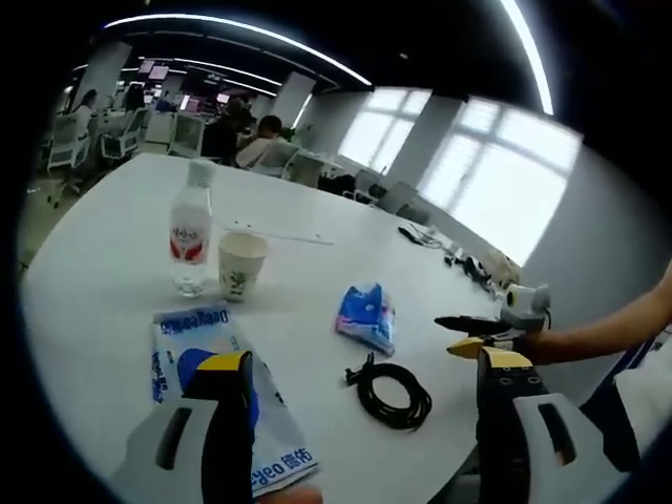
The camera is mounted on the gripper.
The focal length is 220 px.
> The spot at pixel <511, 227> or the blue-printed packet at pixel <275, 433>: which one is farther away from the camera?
The spot at pixel <511, 227>.
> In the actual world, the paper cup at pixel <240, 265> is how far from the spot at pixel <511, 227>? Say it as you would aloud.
Ninety-eight inches.
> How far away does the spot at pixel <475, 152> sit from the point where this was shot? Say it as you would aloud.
Eighty-nine inches.
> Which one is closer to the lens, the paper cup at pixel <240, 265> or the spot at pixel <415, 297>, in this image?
The paper cup at pixel <240, 265>.
